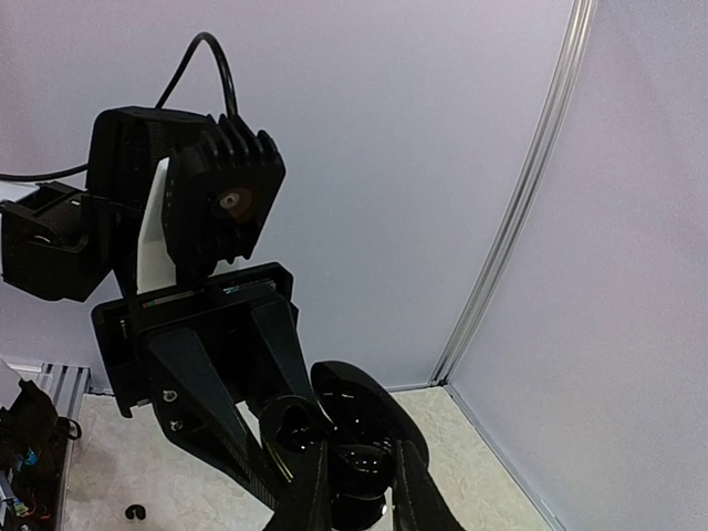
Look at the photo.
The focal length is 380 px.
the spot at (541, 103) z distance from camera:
603 mm
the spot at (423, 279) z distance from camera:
687 mm
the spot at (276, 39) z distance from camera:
413 mm
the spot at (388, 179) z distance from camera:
568 mm
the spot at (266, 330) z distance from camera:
151 mm
